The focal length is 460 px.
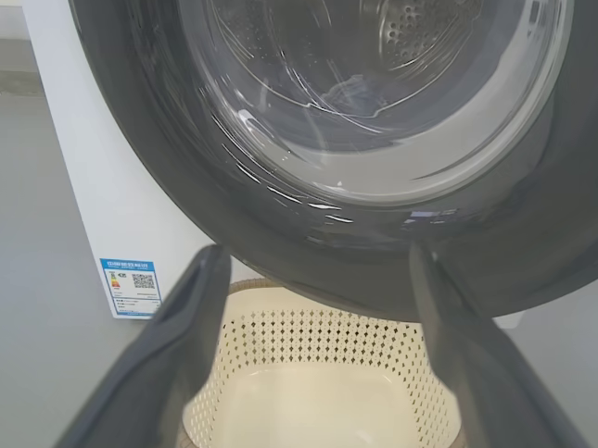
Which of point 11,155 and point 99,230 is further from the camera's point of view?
point 11,155

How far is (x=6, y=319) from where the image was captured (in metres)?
0.640

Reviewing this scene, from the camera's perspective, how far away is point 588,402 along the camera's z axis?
0.562 meters

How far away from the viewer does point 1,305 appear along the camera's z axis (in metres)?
0.654

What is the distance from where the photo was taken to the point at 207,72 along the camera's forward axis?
0.396 metres

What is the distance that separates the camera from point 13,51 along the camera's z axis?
1.082 meters

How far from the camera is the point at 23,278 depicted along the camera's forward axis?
692 mm

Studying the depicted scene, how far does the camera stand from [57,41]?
395 mm

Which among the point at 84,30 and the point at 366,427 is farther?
the point at 366,427

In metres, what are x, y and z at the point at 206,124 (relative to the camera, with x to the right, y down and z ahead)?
(-0.083, -0.090, 0.412)

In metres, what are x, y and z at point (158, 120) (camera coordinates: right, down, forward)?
(-0.125, -0.092, 0.409)

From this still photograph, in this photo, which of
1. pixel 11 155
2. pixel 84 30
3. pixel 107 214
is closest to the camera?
pixel 84 30

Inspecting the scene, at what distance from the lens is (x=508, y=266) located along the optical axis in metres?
0.313

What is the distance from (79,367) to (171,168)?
1.057 ft

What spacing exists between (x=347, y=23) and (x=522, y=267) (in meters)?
0.265

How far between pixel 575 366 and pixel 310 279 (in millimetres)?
444

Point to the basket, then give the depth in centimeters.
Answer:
[316, 442], 53.7 centimeters

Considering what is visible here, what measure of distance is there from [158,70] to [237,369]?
0.367 metres
